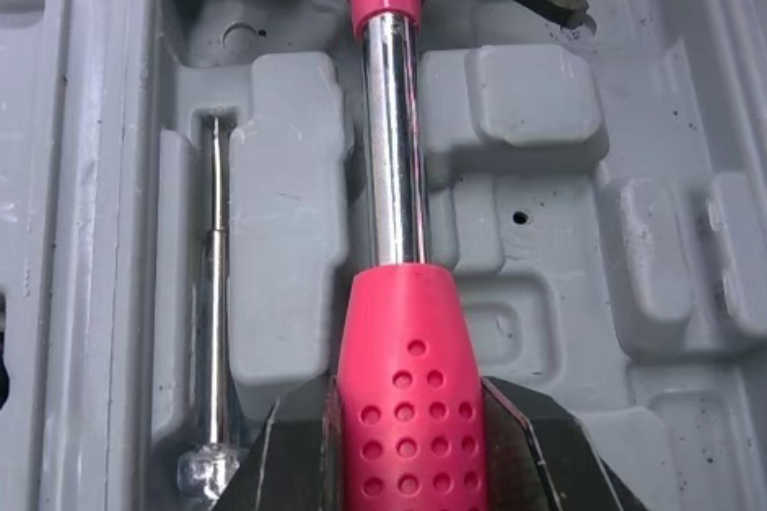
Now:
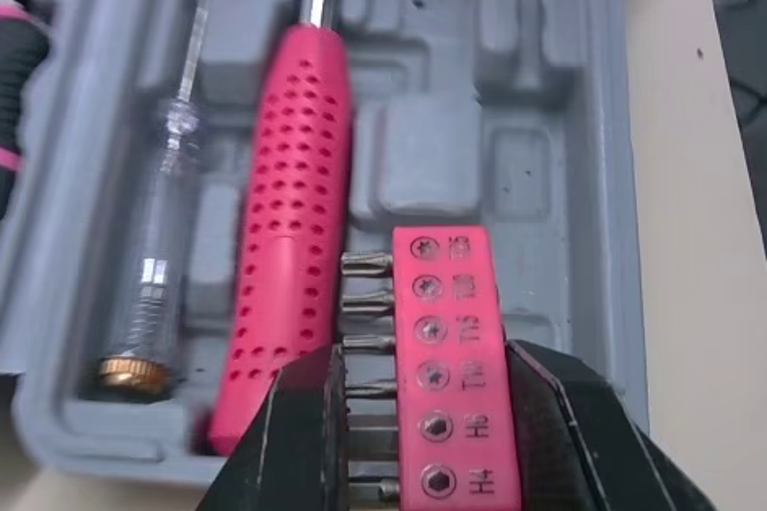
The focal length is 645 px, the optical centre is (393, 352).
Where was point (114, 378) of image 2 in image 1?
out of view
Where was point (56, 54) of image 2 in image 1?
[16, 393]
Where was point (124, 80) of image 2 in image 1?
[131, 432]
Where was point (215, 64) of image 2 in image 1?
[259, 382]
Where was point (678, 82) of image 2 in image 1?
out of view
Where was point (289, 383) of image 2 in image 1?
on the gripper
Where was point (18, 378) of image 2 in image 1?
out of view
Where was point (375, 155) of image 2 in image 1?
hidden
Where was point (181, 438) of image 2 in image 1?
out of view
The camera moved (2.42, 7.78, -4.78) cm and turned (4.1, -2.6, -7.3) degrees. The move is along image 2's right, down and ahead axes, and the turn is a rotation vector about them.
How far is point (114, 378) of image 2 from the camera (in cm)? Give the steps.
In image 1: out of view, so can't triangulate
Depth ≈ 12.9 cm
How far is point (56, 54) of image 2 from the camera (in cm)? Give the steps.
In image 1: (16, 393)
Lens distortion: small
With the camera's turn undone = (16, 393) rotated by (-4.1, 2.6, 7.3) degrees = (48, 392)
Disparity in y = 392 − 54 = 338 px
Pixels from centre = 392 − 352 = 40 px
Depth = (focal length × move down − pixels from centre × move ahead) / disparity = (645 × 7.78 − 40 × (-4.78)) / 338 = (5018.1 − (-191.2)) / 338 = 5209.3 / 338 = 15.4 cm
